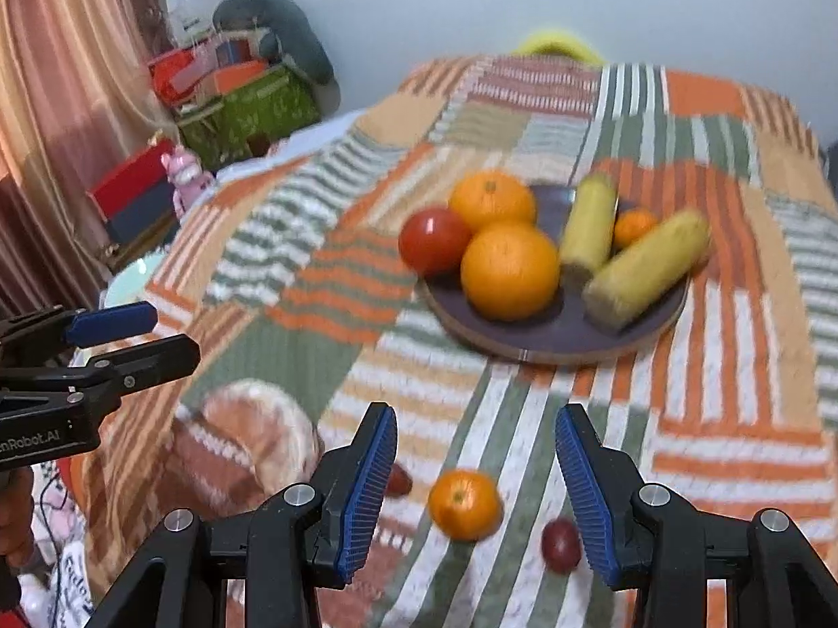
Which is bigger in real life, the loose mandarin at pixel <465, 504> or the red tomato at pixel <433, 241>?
red tomato
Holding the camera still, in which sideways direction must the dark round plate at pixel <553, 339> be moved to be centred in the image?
left
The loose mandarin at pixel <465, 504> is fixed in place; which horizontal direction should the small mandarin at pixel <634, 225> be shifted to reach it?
left
